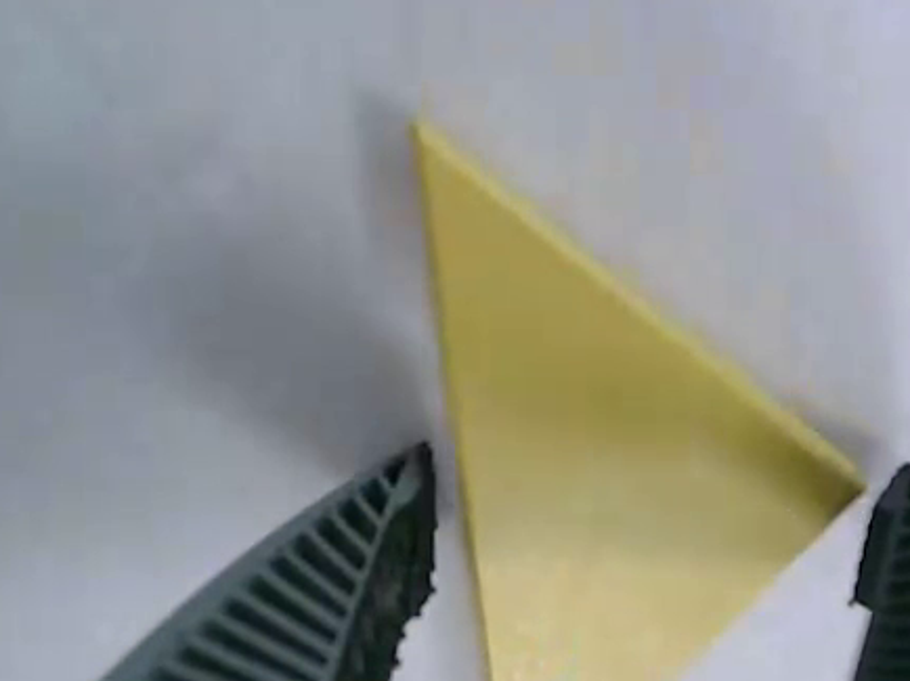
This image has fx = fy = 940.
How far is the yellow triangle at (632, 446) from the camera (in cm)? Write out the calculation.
Actual size ~ 4.5 cm
Edges: (460, 471), (800, 423)
Size in pixels = sqrt((800 - 460)**2 + (471 - 423)**2) = 343 px
Depth = focal length * actual size / size in pixels = 940 * 4.5 / 343 = 12.3 cm
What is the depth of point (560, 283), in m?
0.116
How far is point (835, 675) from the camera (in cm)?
13.6
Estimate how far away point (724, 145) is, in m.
0.112
